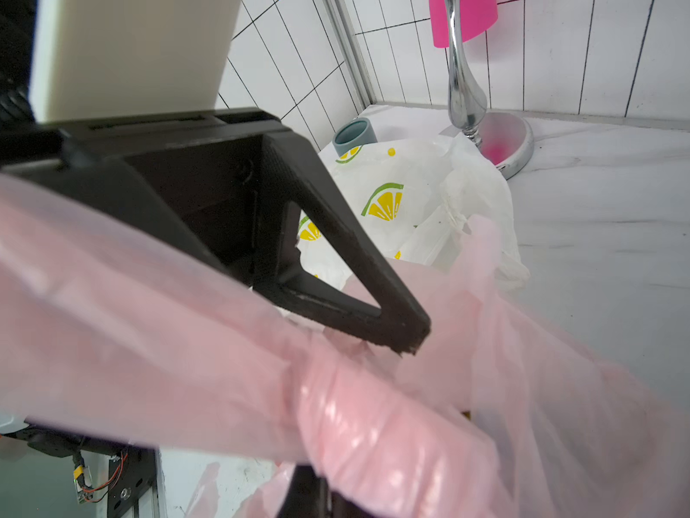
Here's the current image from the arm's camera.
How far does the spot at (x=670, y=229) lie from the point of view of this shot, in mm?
Around 302 mm.

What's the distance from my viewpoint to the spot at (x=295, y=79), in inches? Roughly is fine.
I'd say 26 in.

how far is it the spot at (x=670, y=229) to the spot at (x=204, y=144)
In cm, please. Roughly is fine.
About 42 cm.

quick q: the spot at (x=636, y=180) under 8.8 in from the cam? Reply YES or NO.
NO

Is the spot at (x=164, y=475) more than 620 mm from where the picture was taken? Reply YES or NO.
NO

